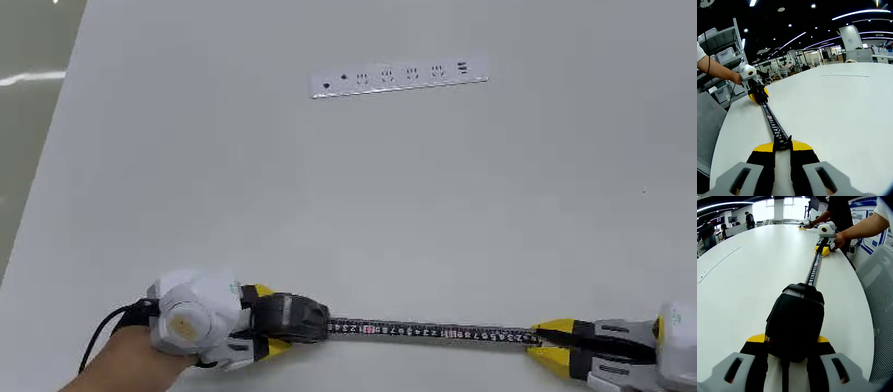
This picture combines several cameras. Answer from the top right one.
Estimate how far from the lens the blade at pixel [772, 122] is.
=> 17.1 centimetres.
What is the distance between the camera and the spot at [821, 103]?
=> It's 22.6 centimetres away.
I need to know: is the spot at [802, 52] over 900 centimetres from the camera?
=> Nope
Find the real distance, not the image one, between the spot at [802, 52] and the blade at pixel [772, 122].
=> I'd say 595.6 centimetres.
